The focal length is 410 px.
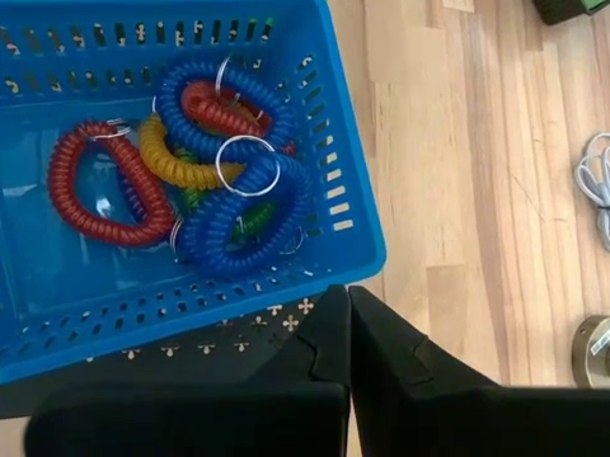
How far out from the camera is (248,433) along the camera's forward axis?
1.33 inches

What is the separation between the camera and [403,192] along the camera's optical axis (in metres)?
0.391

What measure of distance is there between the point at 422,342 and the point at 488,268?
38.3 cm

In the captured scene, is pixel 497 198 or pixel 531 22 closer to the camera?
pixel 497 198

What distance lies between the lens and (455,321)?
1.301ft

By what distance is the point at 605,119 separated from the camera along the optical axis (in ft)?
1.628

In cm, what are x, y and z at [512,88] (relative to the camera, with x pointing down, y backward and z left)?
(-15.5, -44.9, -23.0)

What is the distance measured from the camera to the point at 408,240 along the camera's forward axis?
0.387m

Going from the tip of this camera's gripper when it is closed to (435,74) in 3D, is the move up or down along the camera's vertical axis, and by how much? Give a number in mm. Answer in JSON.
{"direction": "up", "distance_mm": 176}

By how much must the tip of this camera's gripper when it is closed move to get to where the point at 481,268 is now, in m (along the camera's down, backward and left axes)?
(0.021, -0.304, -0.165)

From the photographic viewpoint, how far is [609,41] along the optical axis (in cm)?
51.2

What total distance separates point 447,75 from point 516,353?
0.296 m

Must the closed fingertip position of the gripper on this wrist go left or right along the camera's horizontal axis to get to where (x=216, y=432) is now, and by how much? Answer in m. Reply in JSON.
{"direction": "left", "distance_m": 0.020}

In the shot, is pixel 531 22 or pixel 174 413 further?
pixel 531 22

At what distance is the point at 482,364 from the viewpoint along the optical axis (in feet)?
1.319

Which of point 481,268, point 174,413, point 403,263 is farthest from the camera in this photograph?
point 481,268

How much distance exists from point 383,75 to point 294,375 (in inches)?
15.06

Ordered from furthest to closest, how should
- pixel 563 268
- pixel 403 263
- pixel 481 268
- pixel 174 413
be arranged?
1. pixel 563 268
2. pixel 481 268
3. pixel 403 263
4. pixel 174 413

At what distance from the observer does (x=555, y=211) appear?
0.454m

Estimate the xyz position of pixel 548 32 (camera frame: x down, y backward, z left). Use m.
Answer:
(-0.231, -0.477, -0.287)

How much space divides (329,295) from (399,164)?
316 millimetres

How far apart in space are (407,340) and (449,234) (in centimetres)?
35.4

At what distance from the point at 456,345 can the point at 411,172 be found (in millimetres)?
174

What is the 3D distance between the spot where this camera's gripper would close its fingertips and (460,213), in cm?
33.6

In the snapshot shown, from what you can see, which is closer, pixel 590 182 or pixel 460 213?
pixel 460 213

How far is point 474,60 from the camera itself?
1.428 feet

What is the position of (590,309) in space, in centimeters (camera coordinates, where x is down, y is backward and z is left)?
(9.2, -45.8, -32.4)
